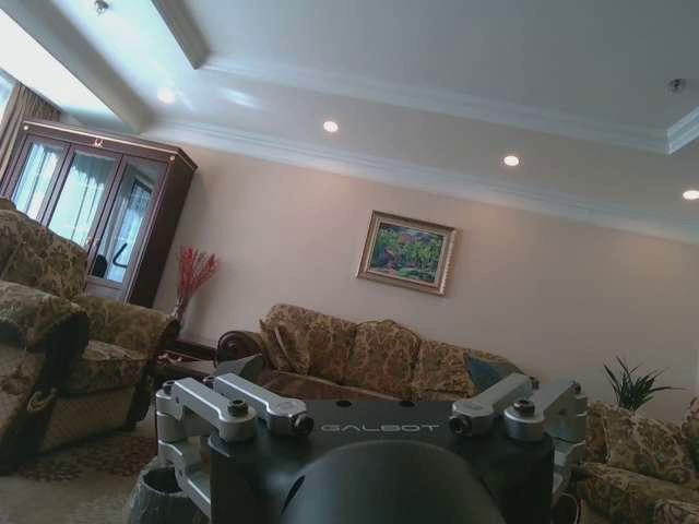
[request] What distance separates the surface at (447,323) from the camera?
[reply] Depth: 3.72 m.
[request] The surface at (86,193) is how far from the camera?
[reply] Close to 3.78 m.
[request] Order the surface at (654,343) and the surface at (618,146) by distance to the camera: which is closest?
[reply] The surface at (618,146) sits closer.
